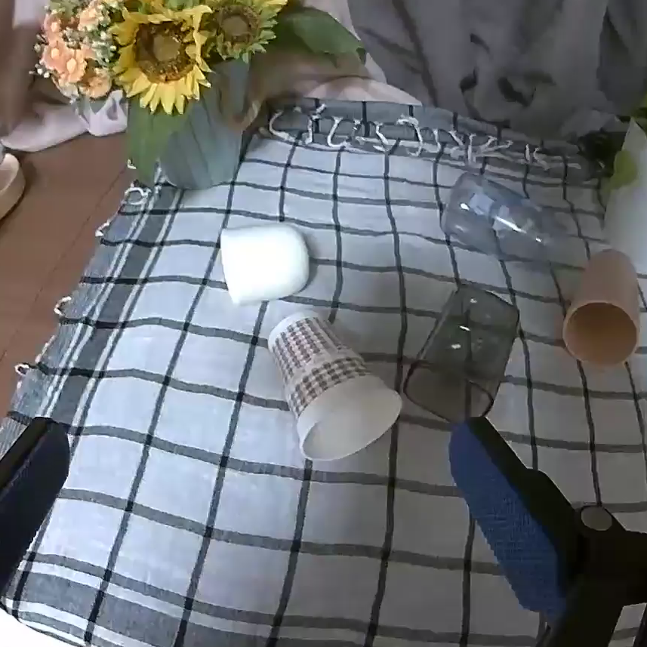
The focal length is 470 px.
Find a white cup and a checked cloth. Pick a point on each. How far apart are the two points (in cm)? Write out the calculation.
White cup: at (341, 405), depth ~ 27.2 cm
Checked cloth: at (195, 551), depth ~ 27.2 cm
Difference across the image ~ 14.0 cm
Depth difference = 27.2 - 27.2 = 0.0 cm
Straight-line distance = sqrt(difference across the image**2 + depth difference**2) = sqrt(14.0**2 + 0.0**2) = 14.0 cm
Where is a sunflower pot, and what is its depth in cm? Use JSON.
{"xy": [203, 152], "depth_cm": 49.7}
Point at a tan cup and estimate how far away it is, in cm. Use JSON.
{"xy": [614, 303], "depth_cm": 29.9}
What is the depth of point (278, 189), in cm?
52.8
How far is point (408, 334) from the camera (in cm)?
38.3
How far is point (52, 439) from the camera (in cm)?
9.1
